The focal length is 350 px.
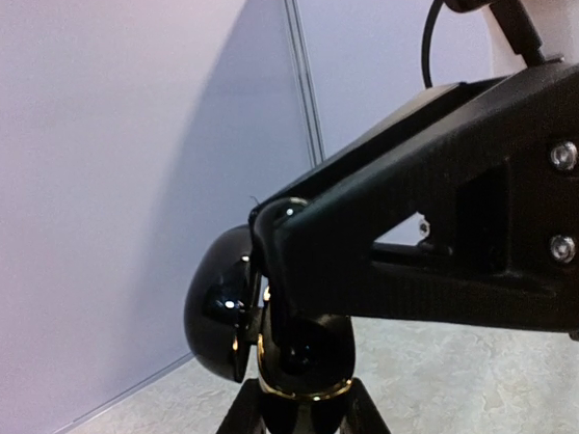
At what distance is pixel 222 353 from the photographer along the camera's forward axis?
0.206 ft

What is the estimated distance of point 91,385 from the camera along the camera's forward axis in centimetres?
51.8

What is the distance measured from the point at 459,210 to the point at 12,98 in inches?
23.89

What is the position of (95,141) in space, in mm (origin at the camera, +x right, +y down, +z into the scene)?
(-327, -125, 526)

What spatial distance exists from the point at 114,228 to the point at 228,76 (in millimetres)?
403

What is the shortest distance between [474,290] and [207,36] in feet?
2.49

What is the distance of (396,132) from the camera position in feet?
0.28

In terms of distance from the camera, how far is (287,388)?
70 mm

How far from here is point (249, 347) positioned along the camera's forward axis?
6.8 cm

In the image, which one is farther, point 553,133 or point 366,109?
point 366,109

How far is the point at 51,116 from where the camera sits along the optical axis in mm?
465

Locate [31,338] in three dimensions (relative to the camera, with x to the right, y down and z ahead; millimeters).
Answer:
(-417, 198, 446)

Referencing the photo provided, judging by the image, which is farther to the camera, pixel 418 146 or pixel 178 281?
pixel 178 281

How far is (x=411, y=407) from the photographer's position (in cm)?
41.8

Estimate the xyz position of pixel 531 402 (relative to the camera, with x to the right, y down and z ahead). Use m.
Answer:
(0.320, 0.250, 0.351)

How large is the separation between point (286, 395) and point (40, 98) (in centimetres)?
59.2

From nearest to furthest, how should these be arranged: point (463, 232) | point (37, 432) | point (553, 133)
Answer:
point (553, 133) → point (463, 232) → point (37, 432)

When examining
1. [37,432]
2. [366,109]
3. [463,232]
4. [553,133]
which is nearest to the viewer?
[553,133]

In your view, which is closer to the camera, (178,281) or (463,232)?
(463,232)

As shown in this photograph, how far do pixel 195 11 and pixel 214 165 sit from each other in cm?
33.7

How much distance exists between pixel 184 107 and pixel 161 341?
17.99 inches

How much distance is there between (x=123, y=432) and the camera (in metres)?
0.44

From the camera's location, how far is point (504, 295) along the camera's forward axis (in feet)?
0.21
